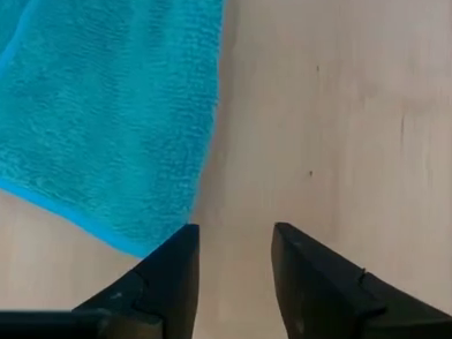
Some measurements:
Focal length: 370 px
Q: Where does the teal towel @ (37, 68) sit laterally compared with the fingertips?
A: Left 8.4 cm.
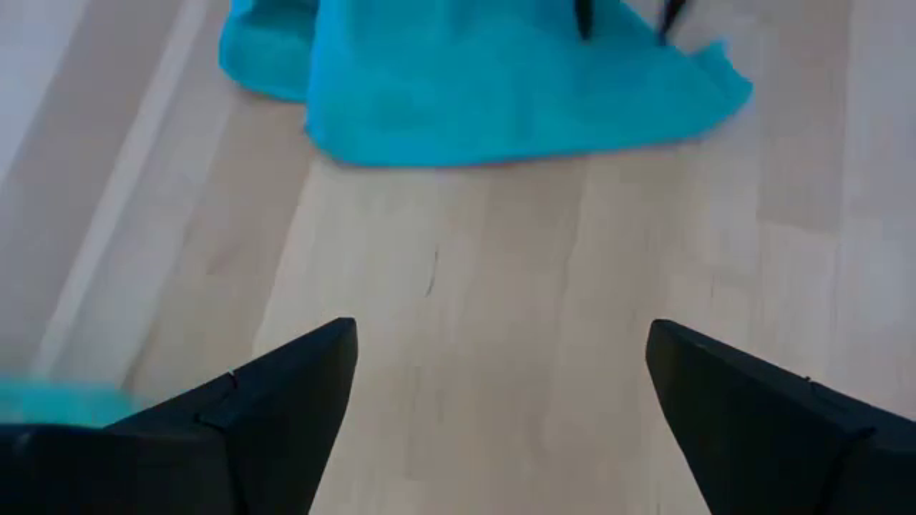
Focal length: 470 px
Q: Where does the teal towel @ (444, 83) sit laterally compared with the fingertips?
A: Left 2.0 cm.
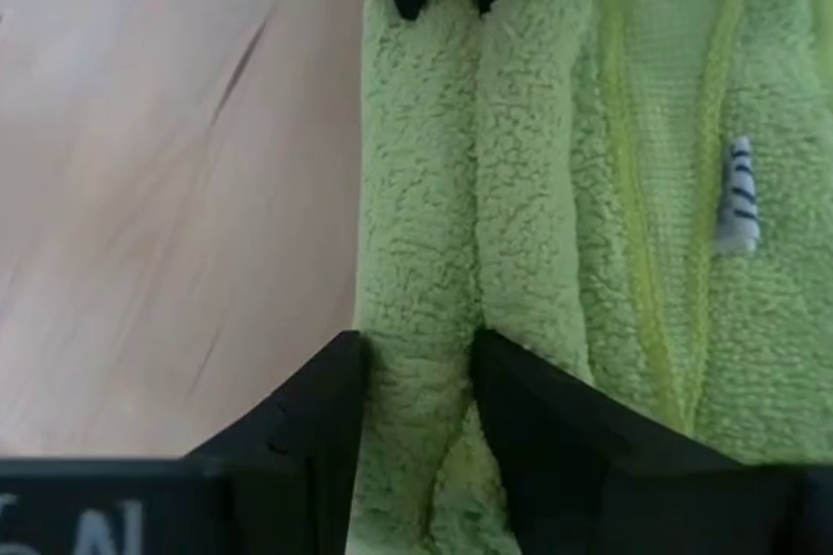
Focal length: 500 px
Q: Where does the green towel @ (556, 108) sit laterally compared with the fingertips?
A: Right 3.0 cm.
